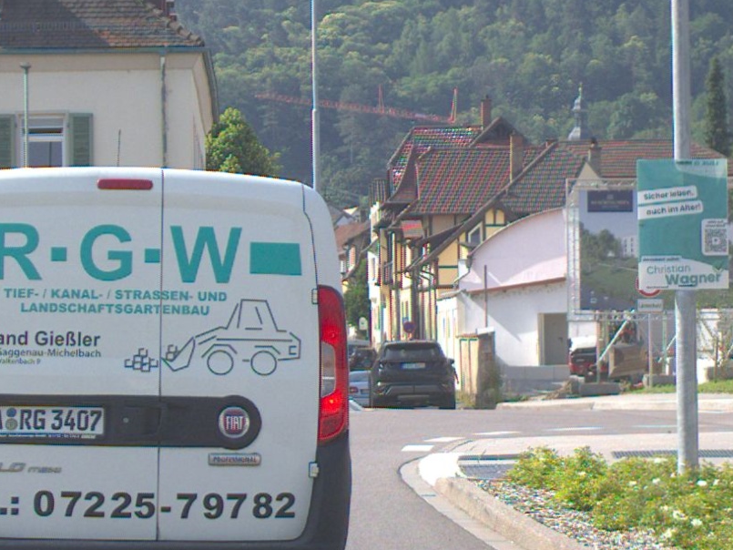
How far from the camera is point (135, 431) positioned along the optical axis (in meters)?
10.8

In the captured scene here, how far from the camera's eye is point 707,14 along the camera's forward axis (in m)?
20.4

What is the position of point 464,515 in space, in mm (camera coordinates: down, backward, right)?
(1421, -18538, 582)

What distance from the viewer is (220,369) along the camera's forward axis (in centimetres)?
1105

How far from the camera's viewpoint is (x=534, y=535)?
683 inches

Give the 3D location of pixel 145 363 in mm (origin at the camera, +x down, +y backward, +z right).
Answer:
(313, -11002, -782)

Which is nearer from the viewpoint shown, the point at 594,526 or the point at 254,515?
the point at 254,515

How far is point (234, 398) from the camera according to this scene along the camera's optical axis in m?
11.0

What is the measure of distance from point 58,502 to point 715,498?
24.7 feet

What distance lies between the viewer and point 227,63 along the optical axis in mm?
76029

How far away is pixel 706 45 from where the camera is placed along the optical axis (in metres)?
20.3

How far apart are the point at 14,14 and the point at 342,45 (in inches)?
1032

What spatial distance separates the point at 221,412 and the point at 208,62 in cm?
6321

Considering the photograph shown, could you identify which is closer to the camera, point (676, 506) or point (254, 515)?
point (254, 515)

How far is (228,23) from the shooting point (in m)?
73.8

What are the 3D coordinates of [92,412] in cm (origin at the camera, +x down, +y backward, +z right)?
(48, -1101, -97)

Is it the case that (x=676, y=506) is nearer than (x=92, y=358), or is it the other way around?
(x=92, y=358)

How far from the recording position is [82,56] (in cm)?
7365

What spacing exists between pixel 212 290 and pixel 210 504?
29.7 inches

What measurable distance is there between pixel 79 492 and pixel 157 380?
486 mm

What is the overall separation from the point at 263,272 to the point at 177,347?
409 millimetres
